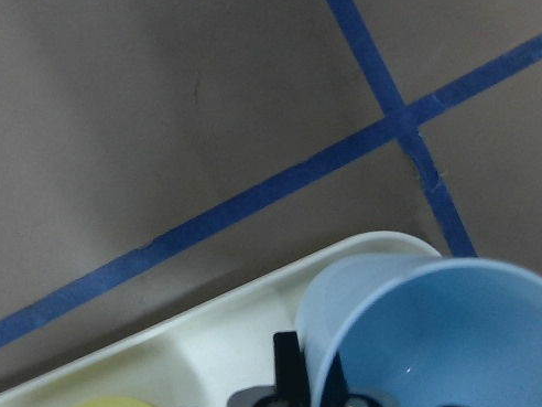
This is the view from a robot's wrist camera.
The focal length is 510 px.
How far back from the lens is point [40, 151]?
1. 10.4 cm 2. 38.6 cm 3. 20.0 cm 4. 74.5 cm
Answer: 3.
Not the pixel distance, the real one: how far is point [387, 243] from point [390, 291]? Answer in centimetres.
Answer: 2.3 cm
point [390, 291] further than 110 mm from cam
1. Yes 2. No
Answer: 1.
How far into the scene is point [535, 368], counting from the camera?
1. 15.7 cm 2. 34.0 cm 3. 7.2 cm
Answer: 1.
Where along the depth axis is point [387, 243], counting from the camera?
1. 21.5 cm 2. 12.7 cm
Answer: 1.
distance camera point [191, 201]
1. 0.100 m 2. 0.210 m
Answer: 2.
